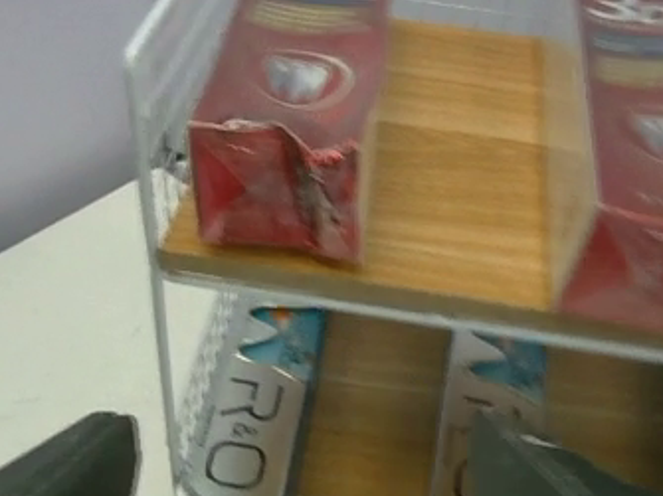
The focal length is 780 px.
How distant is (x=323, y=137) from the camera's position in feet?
0.739

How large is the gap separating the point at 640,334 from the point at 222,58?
0.514 ft

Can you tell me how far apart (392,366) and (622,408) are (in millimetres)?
125

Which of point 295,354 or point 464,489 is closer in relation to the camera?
point 464,489

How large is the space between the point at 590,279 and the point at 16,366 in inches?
24.58

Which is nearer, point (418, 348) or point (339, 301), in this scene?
point (339, 301)

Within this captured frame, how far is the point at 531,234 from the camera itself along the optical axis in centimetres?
27.0

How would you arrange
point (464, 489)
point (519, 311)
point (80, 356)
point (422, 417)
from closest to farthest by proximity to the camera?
1. point (519, 311)
2. point (464, 489)
3. point (422, 417)
4. point (80, 356)

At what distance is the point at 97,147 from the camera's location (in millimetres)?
927

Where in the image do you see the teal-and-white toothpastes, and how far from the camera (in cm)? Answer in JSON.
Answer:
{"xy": [240, 419], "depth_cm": 35.4}

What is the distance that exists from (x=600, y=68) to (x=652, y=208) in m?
0.080

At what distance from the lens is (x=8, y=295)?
78.6cm

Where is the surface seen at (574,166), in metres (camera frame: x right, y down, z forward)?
(0.078, -0.026, 0.256)

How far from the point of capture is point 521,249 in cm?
26.3

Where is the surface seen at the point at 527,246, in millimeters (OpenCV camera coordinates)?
(66, 0, 265)

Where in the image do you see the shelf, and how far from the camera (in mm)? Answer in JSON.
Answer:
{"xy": [468, 163], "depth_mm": 299}

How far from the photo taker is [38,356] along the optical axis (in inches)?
28.71

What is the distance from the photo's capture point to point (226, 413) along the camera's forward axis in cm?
35.6

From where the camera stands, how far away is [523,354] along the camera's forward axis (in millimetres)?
397
